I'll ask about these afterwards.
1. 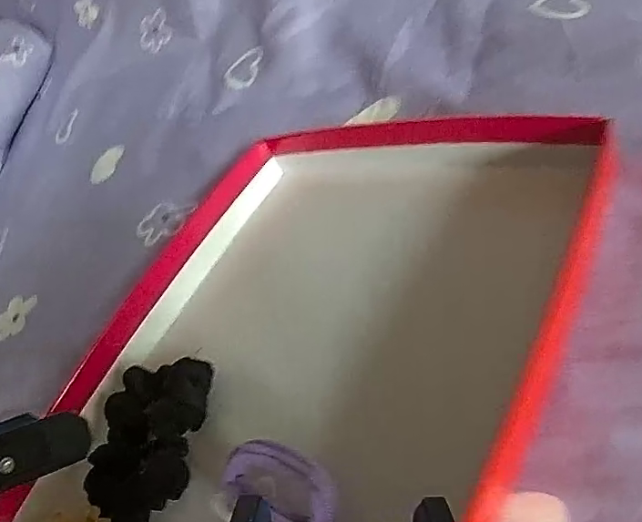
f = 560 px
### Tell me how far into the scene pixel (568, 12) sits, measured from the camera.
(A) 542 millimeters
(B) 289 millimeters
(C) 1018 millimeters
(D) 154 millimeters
(B)

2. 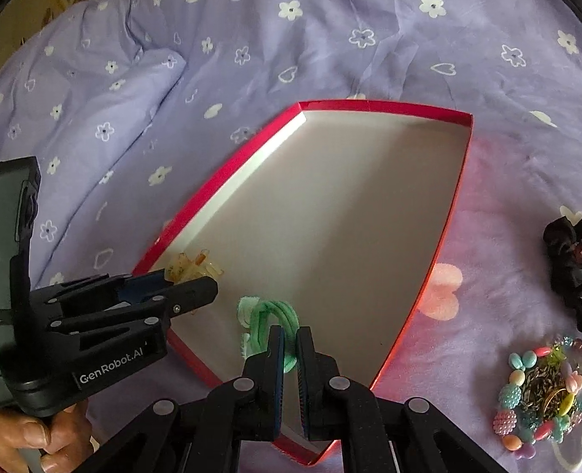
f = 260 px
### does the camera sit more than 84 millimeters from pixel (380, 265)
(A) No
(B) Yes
(B)

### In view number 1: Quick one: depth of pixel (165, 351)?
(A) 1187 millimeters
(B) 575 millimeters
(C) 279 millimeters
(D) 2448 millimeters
(C)

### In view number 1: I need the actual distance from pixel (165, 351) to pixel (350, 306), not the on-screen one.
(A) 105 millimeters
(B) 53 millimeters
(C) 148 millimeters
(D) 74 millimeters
(A)

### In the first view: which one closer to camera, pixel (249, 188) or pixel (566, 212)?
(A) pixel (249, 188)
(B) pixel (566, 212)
(B)

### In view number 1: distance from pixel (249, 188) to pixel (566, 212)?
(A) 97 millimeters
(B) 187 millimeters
(B)

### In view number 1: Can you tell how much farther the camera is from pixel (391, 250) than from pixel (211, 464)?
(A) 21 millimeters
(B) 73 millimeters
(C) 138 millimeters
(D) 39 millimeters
(D)

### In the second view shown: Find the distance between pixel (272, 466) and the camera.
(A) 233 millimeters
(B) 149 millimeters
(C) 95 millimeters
(C)

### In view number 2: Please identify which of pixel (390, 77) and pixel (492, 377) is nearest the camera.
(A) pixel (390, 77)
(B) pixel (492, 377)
(B)

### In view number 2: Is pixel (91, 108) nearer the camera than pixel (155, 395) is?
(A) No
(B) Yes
(A)

